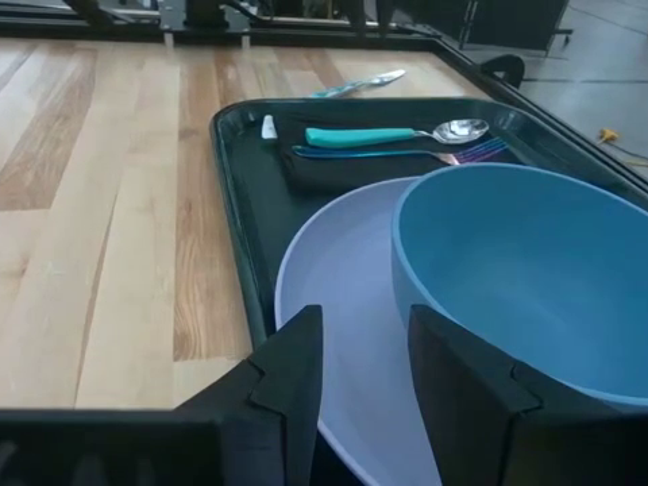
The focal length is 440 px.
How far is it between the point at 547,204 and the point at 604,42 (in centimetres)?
556.5

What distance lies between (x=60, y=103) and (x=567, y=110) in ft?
11.893

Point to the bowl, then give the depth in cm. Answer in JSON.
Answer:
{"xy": [566, 297], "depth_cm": 26.3}

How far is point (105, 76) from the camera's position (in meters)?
0.521

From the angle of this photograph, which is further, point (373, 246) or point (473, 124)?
point (473, 124)

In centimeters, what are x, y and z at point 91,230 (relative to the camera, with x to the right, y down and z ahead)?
(-16.2, -0.9, 30.4)

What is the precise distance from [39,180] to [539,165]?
18.04 inches

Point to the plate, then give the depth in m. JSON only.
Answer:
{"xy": [336, 311], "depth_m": 0.263}

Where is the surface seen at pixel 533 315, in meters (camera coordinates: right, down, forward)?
(0.130, 0.045, 0.271)

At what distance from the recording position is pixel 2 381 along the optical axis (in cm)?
21.1

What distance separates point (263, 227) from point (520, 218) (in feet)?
0.574

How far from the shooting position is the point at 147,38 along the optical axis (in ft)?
2.064

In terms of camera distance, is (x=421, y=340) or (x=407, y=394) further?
(x=407, y=394)

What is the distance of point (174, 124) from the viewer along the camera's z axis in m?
0.442

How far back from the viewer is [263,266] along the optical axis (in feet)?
0.948

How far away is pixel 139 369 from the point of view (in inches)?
8.85

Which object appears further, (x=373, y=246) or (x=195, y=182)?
(x=195, y=182)

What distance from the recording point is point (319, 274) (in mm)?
278

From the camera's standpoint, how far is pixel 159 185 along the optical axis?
1.167 feet
